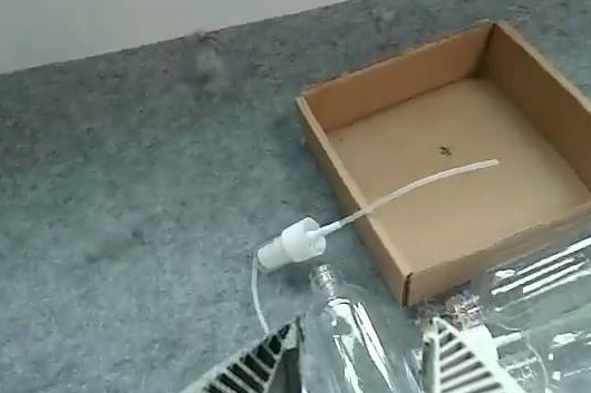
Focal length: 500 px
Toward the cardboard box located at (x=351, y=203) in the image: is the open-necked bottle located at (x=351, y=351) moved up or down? up
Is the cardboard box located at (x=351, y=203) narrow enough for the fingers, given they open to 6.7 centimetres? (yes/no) no
